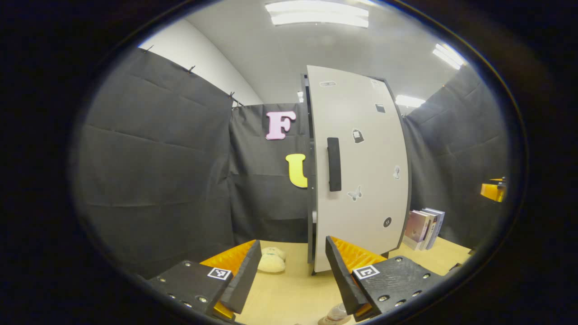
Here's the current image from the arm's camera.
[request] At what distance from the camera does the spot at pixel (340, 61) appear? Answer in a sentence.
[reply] From the lens, the spot at pixel (340, 61) is about 1.7m away.
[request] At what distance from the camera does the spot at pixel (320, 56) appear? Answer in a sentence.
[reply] From the lens, the spot at pixel (320, 56) is about 1.7m away.
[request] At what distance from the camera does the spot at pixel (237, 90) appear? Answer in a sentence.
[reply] From the lens, the spot at pixel (237, 90) is about 2.0m away.
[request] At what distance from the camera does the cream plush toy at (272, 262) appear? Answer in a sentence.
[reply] From the lens, the cream plush toy at (272, 262) is about 0.5m away.
